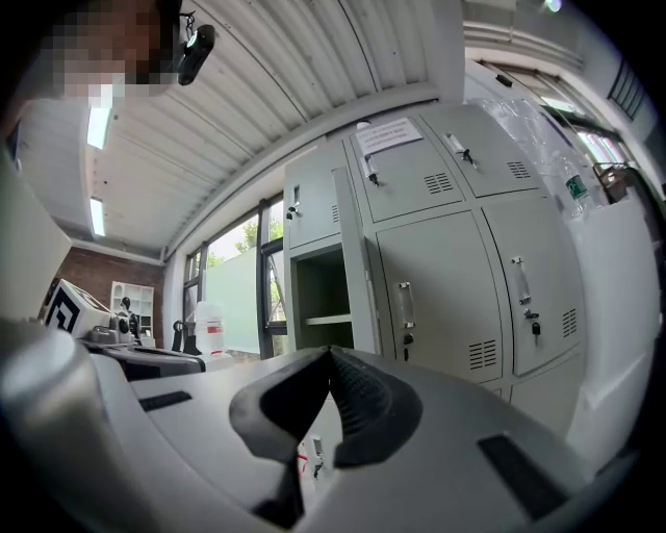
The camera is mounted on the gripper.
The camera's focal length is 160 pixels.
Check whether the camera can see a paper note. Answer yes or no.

yes

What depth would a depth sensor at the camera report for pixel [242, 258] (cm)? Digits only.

182.5

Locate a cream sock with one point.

not found

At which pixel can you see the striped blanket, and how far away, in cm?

not in the image

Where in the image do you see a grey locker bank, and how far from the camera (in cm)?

[468, 260], 29.7 cm

